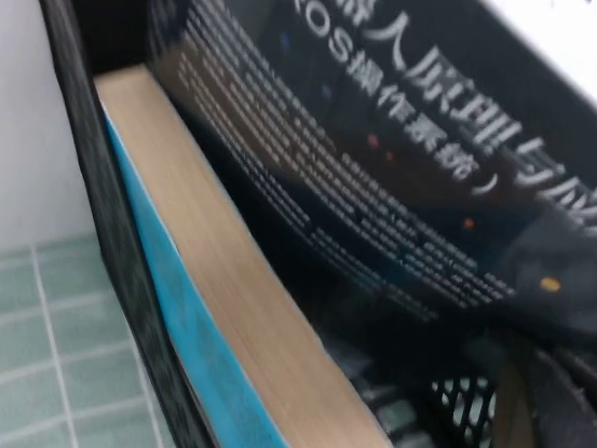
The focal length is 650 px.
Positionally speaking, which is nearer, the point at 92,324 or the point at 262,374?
the point at 262,374

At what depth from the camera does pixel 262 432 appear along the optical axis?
20.0 cm

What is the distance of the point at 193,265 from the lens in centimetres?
21.1

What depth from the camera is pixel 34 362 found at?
447mm

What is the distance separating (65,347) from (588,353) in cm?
40.9

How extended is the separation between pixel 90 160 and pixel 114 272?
4.52 inches

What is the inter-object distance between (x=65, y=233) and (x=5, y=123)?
12.2 centimetres

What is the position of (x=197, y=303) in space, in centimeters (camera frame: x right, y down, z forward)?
(-3.3, 2.6, 21.3)

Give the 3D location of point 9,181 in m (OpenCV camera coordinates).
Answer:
(-0.191, -0.028, 0.439)

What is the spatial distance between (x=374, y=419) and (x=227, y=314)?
0.05 m

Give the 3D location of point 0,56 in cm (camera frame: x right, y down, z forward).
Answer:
(-16.2, -9.1, 36.3)

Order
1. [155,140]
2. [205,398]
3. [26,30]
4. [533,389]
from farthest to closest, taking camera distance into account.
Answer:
[26,30], [205,398], [155,140], [533,389]

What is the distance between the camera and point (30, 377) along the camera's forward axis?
1.446 feet

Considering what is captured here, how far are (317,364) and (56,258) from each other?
1.170 ft

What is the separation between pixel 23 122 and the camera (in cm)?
40.5

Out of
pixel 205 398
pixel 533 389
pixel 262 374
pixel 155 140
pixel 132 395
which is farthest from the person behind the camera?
pixel 132 395

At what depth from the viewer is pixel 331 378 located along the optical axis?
0.633ft

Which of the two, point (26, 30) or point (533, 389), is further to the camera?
point (26, 30)

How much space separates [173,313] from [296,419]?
0.11 meters

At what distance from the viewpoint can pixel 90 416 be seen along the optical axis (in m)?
0.43

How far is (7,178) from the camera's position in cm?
43.5

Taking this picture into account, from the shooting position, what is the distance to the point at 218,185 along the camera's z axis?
0.756 ft

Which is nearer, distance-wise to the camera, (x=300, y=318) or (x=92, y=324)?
(x=300, y=318)
